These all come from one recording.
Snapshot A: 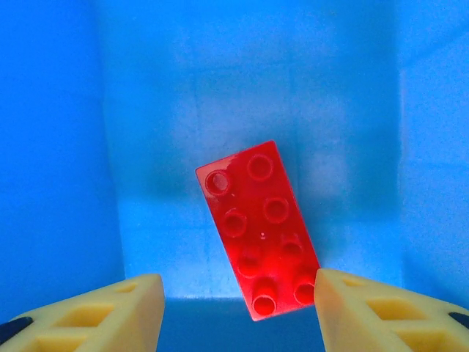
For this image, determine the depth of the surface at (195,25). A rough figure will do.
approximately 12 centimeters
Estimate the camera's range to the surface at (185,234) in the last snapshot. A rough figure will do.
approximately 13 centimeters
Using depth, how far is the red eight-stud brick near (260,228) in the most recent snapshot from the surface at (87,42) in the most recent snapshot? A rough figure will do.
approximately 10 centimeters
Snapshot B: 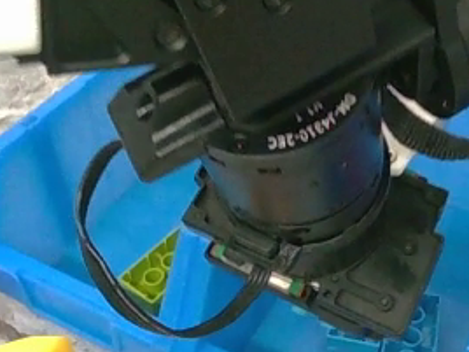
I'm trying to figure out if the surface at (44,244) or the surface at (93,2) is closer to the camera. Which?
the surface at (93,2)
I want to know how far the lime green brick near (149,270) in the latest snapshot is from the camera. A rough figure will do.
approximately 45 centimeters
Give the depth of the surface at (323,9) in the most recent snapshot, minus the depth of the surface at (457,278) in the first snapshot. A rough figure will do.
5 centimeters
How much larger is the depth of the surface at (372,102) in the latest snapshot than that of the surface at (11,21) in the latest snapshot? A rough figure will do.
approximately 6 centimeters
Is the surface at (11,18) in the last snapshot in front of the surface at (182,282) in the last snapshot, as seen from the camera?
yes
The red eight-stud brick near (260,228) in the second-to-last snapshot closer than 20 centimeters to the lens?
yes
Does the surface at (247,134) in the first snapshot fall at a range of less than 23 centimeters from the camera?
yes
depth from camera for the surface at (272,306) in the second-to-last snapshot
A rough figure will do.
approximately 11 centimeters
